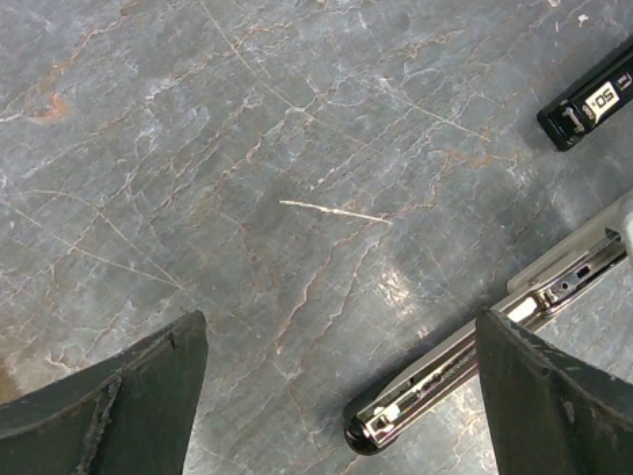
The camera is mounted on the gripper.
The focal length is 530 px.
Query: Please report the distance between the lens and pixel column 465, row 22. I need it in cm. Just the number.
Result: 35.4
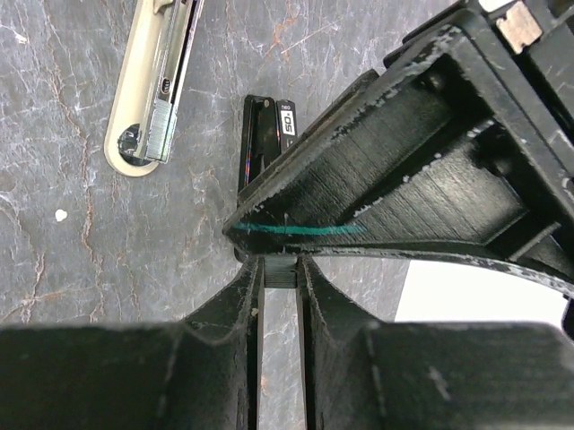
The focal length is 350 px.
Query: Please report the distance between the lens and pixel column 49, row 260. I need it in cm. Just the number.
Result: 21.7
